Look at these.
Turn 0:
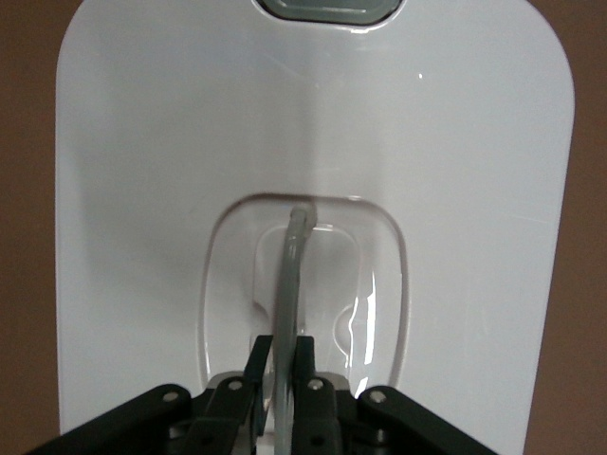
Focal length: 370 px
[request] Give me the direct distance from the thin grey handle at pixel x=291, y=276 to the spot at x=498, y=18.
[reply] The thin grey handle at pixel x=291, y=276 and the spot at x=498, y=18 sit about 15.2 cm from each other.
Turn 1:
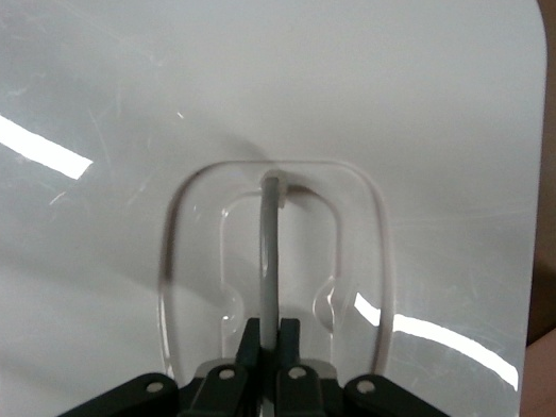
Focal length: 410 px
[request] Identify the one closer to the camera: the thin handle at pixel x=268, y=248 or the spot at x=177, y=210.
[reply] Of the thin handle at pixel x=268, y=248 and the spot at x=177, y=210, the shallower in depth is the thin handle at pixel x=268, y=248.
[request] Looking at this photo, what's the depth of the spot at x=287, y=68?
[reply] The camera's distance to the spot at x=287, y=68 comes out to 16.6 cm.
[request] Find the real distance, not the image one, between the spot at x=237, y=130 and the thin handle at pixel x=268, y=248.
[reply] A string stretched from the spot at x=237, y=130 to the thin handle at pixel x=268, y=248 would measure 5.2 cm.
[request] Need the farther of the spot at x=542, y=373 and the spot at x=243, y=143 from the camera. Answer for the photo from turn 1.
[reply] Given the spot at x=542, y=373 and the spot at x=243, y=143, the farther one from the lens is the spot at x=542, y=373.
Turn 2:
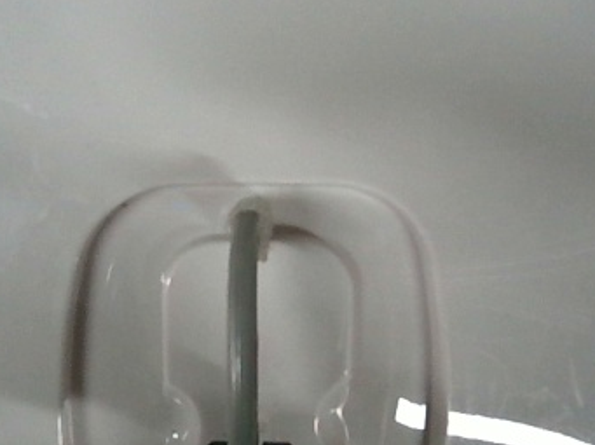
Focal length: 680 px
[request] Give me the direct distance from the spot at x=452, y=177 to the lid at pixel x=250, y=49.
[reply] The lid at pixel x=250, y=49 lies at a distance from the spot at x=452, y=177 of about 6.0 cm.
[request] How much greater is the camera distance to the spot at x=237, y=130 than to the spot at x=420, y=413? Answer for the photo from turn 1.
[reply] Along the optical axis, the spot at x=237, y=130 is offset behind the spot at x=420, y=413 by 7.2 cm.
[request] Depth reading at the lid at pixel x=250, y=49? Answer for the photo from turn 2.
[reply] From where the picture was taken, the lid at pixel x=250, y=49 is about 16.9 cm away.
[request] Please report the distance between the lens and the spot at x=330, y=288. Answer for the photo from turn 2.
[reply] From the lens, the spot at x=330, y=288 is about 18.0 cm away.
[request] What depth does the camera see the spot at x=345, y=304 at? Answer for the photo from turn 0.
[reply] From the lens, the spot at x=345, y=304 is about 20.3 cm away.
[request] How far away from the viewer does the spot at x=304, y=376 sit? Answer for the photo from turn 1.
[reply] In camera coordinates, the spot at x=304, y=376 has a depth of 11.8 cm.
